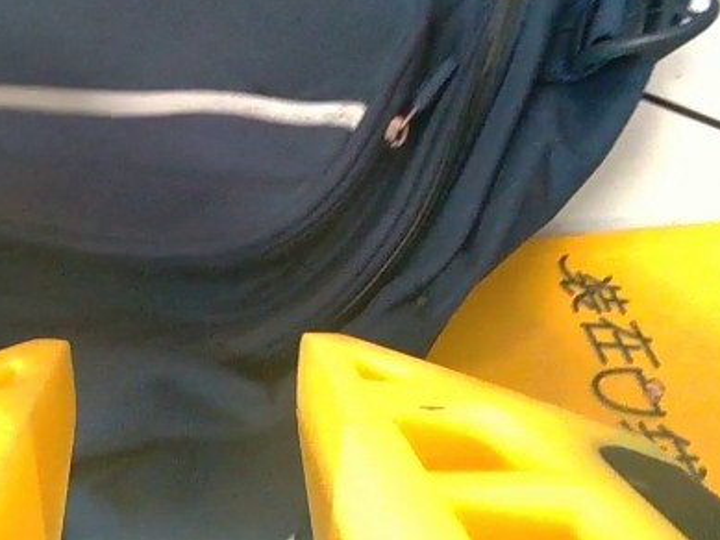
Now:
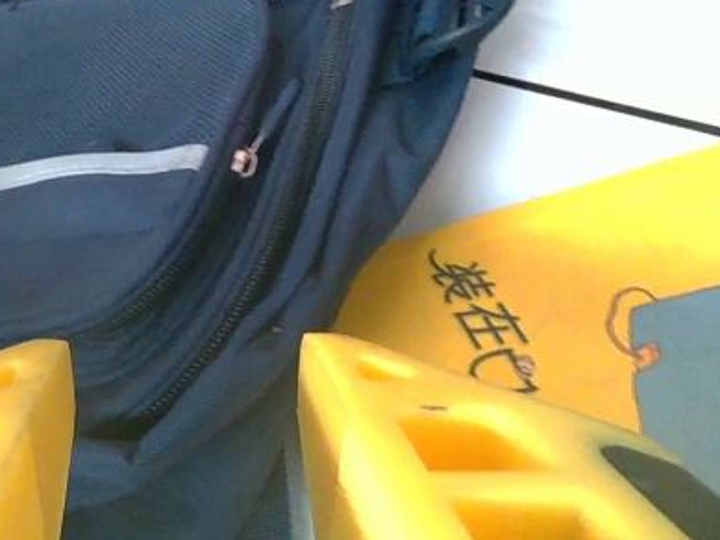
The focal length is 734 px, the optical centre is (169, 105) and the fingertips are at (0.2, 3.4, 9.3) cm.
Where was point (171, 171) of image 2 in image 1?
[323, 125]
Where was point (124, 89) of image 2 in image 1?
[270, 38]
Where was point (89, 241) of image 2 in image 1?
[229, 179]
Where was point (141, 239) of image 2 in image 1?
[290, 185]
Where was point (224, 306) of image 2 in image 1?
[370, 266]
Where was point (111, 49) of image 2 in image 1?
out of view
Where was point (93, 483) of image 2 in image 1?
[222, 416]
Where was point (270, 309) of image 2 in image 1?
[418, 278]
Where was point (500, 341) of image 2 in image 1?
[629, 359]
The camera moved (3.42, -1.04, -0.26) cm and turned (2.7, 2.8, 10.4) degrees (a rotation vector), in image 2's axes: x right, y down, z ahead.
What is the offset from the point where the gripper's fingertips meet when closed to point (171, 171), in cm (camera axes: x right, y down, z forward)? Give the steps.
Match in image 1: (323, 125)
Lens distortion: small
With the camera's turn undone = (323, 125) rotated by (-2.7, -2.8, -10.4) degrees = (290, 134)
Shift in x = 290 - 171 = 119 px
Pixels from centre = 290 - 169 = 121 px
Depth = (focal length · move right - pixels from centre · move ahead) / shift = (734 · 3.42 - 121 · (-0.26)) / 119 = (2510.28 - (-31.46)) / 119 = 2541.74 / 119 = 21.4 cm
Right of the camera = (x - centre x) · depth / focal length = (171 - 169) · 21.4 / 734 = 0.1 cm
Down from the camera = (y - centre y) · depth / focal length = (171 - 105) · 21.4 / 734 = 1.9 cm
From the fingertips = (right, down, depth) - fingertips = (0.1, 1.9, 21.4) - (0.2, 3.4, 9.3) = (-0.1, -1.5, 12.1) cm
If I closed now, would that point be between the fingertips? no
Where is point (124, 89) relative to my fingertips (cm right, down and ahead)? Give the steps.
Match in image 1: (270, 38)
Lens distortion: small
With the camera's turn undone = (270, 38) rotated by (-2.7, -2.8, -10.4) degrees = (223, 59)
Shift in x = 223 - 124 = 99 px
Pixels from centre = 223 - 169 = 54 px
Depth = (focal length · move right - pixels from centre · move ahead) / shift = (734 · 3.42 - 54 · (-0.26)) / 99 = (2510.28 - (-14.04)) / 99 = 2524.32 / 99 = 25.5 cm
Right of the camera = (x - centre x) · depth / focal length = (124 - 169) · 25.5 / 734 = -1.6 cm
Down from the camera = (y - centre y) · depth / focal length = (89 - 105) · 25.5 / 734 = -0.6 cm
From the fingertips = (right, down, depth) - fingertips = (-1.6, -0.6, 25.5) - (0.2, 3.4, 9.3) = (-1.8, -4.0, 16.2) cm
If I closed now, would that point be between the fingertips? no
